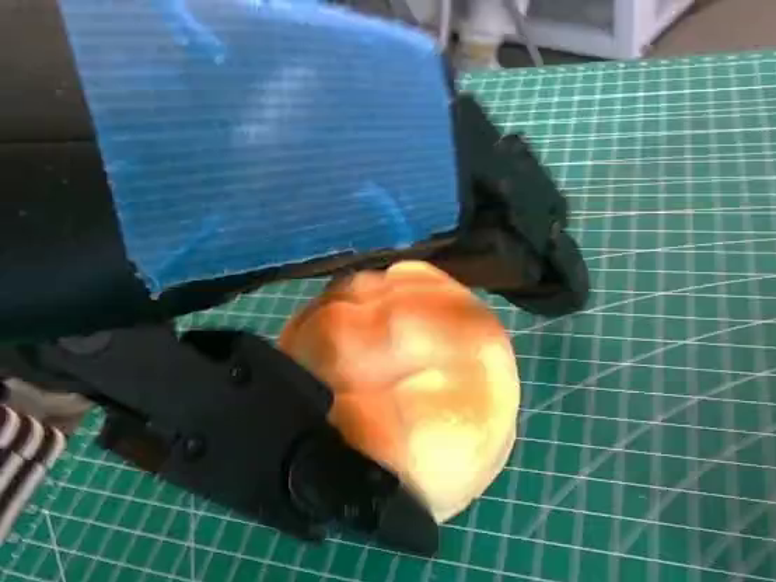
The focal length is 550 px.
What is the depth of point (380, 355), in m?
0.13
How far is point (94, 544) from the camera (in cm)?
17.5
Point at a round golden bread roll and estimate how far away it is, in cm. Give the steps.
Position in the image: (412, 354)
Edges: (329, 285), (505, 462)
Apparent span = √((505 − 329)² + (462 − 285)²) = 250 px
Physical span ≈ 6.4 cm
Distance from the camera = focal length × physical span / apparent span = 550 × 6.4 / 250 = 14.1 cm
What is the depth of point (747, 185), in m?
0.20
